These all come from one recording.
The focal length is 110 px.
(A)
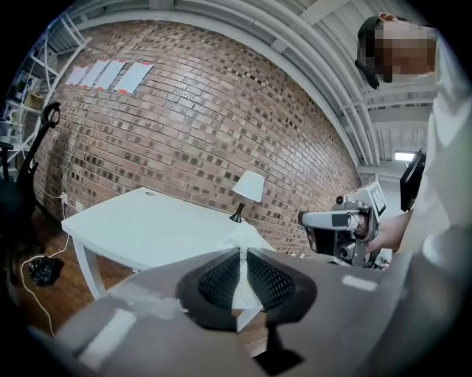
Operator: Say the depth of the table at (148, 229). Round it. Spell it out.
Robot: thirty centimetres
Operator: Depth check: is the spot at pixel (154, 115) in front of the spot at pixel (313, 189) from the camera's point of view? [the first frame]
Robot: yes
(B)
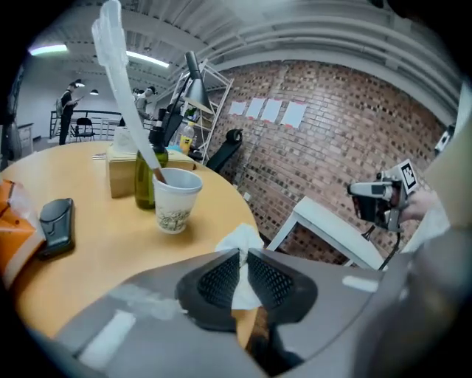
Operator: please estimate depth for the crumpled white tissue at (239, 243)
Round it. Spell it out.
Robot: eleven centimetres
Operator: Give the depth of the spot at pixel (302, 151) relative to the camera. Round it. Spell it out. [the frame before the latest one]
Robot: one hundred six centimetres
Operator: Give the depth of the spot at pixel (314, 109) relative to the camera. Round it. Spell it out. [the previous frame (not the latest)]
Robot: one hundred four centimetres
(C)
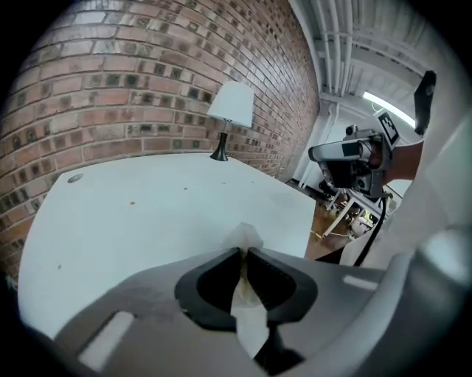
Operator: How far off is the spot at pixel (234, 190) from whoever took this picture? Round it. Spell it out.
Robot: thirty-two centimetres
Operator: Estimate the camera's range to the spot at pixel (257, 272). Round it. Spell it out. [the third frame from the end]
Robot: nine centimetres
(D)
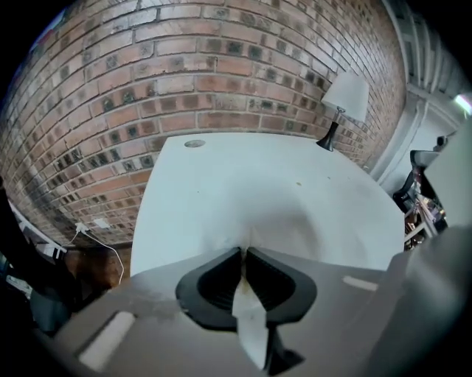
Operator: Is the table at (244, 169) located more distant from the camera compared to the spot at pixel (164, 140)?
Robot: no
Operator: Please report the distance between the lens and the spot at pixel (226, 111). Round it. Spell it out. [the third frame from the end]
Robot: one hundred sixty-five centimetres
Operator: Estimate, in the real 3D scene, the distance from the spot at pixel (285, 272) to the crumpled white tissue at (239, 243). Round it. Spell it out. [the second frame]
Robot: six centimetres
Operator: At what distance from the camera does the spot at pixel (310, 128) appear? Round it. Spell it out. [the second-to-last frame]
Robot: two hundred thirty centimetres
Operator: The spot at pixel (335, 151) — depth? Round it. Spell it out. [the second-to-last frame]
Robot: thirteen centimetres
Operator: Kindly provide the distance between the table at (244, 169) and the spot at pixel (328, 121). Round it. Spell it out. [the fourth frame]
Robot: sixty-eight centimetres
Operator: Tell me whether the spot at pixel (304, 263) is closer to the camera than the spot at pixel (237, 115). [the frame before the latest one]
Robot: yes
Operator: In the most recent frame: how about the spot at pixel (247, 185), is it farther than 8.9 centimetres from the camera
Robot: yes
